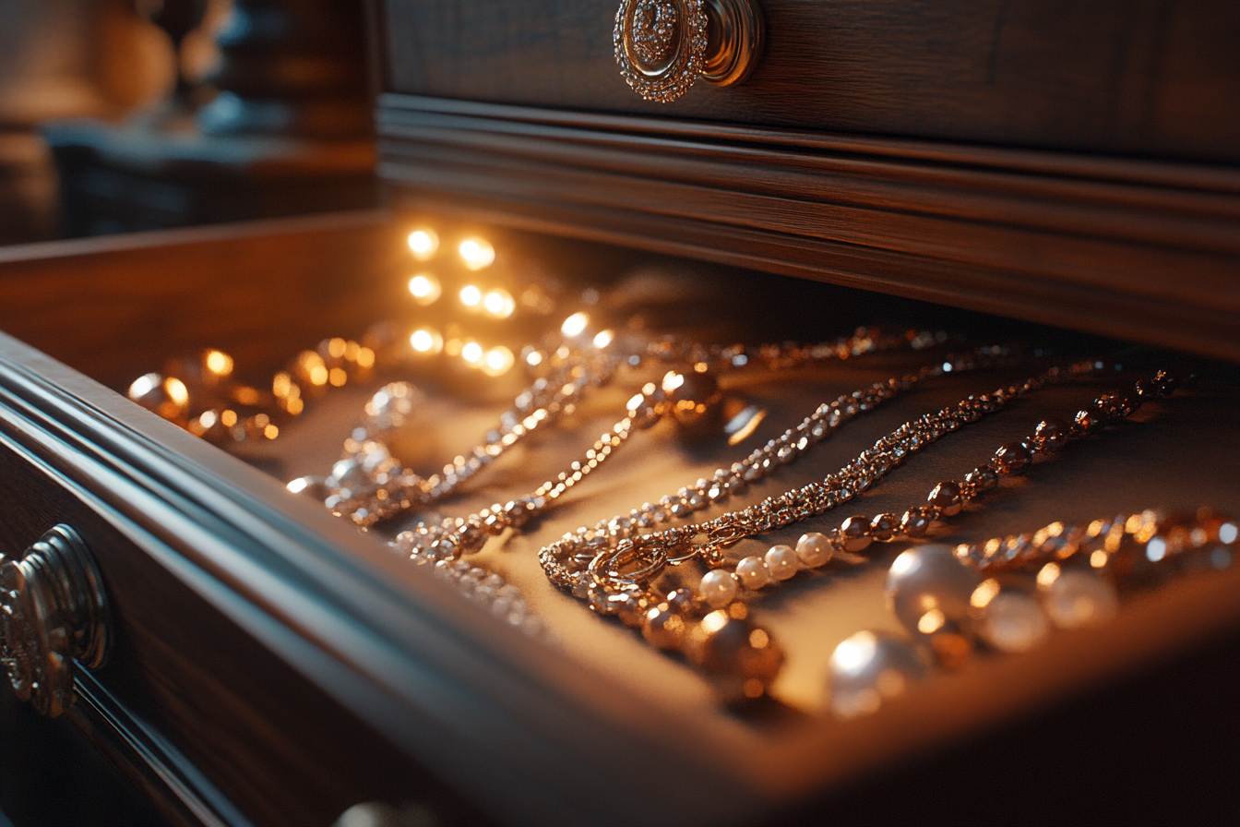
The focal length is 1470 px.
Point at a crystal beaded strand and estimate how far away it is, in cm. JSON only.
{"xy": [1017, 593], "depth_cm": 25.6}
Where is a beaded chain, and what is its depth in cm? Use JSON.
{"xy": [718, 591], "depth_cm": 30.6}
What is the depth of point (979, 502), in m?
0.327
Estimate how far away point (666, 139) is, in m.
0.370
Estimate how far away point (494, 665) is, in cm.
20.6
